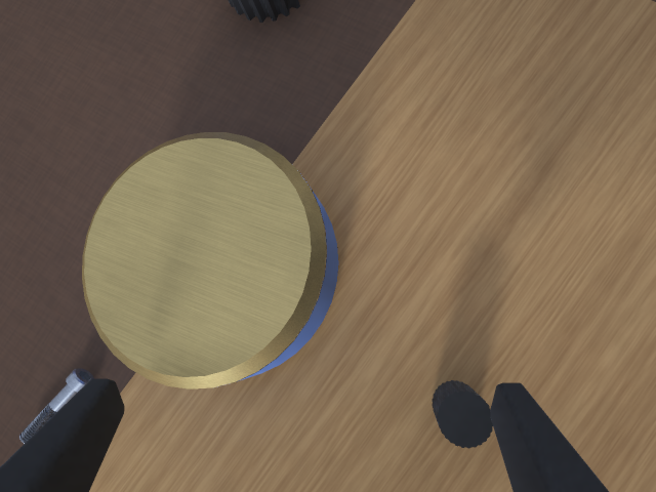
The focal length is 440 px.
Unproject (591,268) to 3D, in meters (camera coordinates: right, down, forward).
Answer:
(0.091, 0.008, 0.151)

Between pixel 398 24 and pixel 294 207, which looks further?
pixel 398 24

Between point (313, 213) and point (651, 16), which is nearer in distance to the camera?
point (313, 213)

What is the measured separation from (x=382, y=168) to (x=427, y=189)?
0.063 ft

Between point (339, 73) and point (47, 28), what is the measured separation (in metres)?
0.148

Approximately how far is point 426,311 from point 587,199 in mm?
69

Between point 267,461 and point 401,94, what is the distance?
0.148 meters

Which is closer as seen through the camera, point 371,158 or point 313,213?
point 313,213

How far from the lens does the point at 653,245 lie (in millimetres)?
149

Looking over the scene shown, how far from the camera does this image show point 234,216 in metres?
0.139

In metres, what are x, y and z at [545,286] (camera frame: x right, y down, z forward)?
(0.076, 0.014, 0.152)

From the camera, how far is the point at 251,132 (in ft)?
0.598

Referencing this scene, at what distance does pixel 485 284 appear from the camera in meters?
0.156

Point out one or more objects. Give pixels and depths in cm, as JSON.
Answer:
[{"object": "can", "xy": [208, 261], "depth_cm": 13.7}, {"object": "bolt", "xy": [57, 402], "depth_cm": 16.8}, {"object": "cap", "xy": [461, 414], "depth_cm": 12.6}]

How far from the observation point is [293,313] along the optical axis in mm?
130

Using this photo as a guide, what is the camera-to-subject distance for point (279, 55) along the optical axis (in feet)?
0.613

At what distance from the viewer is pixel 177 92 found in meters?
0.192

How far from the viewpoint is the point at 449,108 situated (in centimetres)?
16.9
